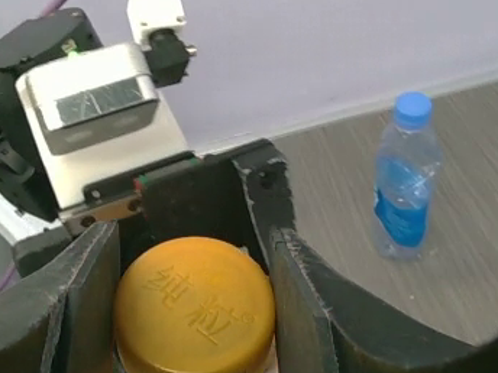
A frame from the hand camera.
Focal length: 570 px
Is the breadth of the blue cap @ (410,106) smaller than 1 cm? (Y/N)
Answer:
N.
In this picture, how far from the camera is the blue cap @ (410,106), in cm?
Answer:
50.6 cm.
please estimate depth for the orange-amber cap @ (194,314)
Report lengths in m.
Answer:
0.126 m.
